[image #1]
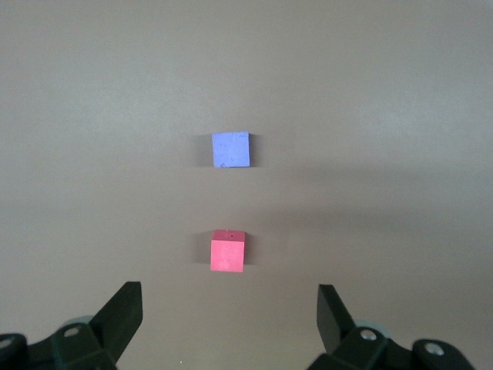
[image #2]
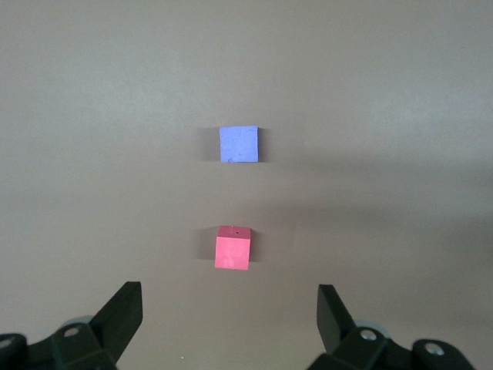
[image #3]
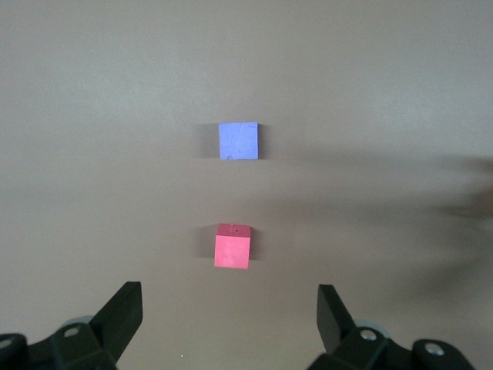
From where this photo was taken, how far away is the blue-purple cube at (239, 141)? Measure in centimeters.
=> 47.8 centimetres
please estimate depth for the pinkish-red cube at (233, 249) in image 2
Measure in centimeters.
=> 52.8 centimetres
